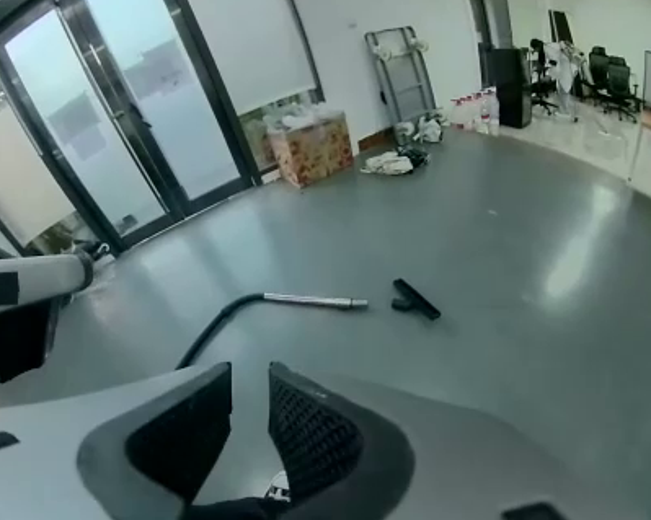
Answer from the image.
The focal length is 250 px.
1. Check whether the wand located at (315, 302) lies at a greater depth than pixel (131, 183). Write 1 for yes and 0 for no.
0
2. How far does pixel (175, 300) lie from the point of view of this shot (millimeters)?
1275 millimeters.
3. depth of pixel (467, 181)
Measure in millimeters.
I'd say 1748 millimeters.
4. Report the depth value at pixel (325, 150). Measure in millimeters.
Looks like 2080 millimeters.
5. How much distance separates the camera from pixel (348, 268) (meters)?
About 1.300 meters from the camera.
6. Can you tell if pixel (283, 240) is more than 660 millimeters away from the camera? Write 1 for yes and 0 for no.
1
